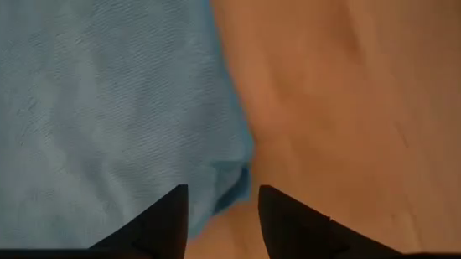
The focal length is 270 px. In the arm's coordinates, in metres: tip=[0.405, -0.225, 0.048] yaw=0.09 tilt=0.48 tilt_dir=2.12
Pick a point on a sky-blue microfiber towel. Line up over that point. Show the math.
Sky-blue microfiber towel: pixel (93, 116)
Going straight down, the gripper lands at: (241, 192)
Error right in the image ≈ -0.096 m
Error up in the image ≈ 0.049 m
Image right, in the arm's axes = (cos(yaw), sin(yaw)) = (cos(0.09), sin(0.09)) = (0.996, 0.090)
Image up, in the arm's axes = (-sin(yaw), cos(yaw)) = (-0.090, 0.996)
Move = error right × image right + error up × image up = -0.096 × (0.996, 0.090) + 0.049 × (-0.090, 0.996) = (-0.100, 0.040) m
New position = tip + move = (0.405, -0.225) + (-0.100, 0.040) = (0.305, -0.185) m
Length of the move = √((-0.100)² + 0.040²) = 0.108 m
Lined up before moving (within 0.02 m)? 0.108 ≥ 0.02, so no
